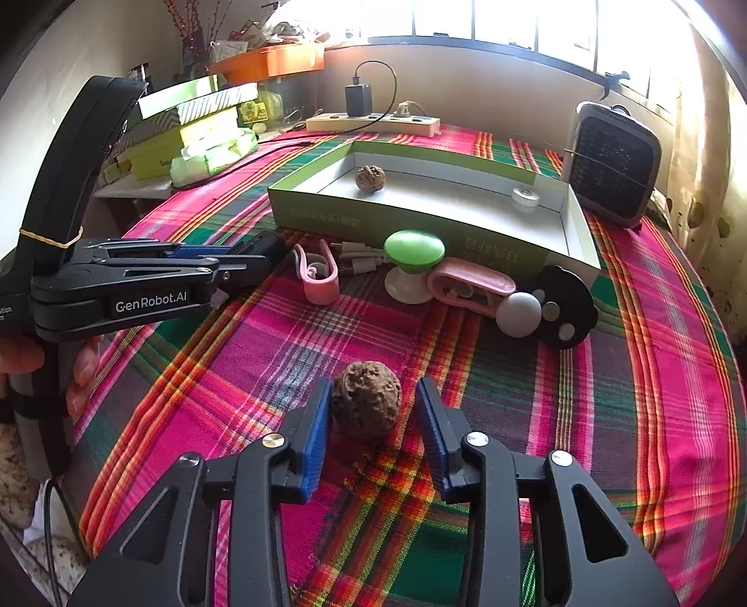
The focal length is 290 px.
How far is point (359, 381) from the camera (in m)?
0.106
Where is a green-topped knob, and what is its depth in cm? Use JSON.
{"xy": [416, 251], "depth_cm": 15.0}
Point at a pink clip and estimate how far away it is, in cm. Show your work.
Location: (452, 277)
Opposite edges: (464, 307), (477, 264)
Size in pixels = sqrt((477 - 464)^2 + (307 - 264)^2) = 45 px
Actual size ≈ 2.5 cm
Depth = focal length * actual size / size in pixels = 290 * 2.5 / 45 = 16.1 cm
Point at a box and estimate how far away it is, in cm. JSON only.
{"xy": [455, 197], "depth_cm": 25.0}
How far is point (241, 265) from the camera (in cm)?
16.4
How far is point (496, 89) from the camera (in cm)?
43.9
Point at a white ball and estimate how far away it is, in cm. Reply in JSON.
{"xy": [519, 313], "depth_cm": 13.4}
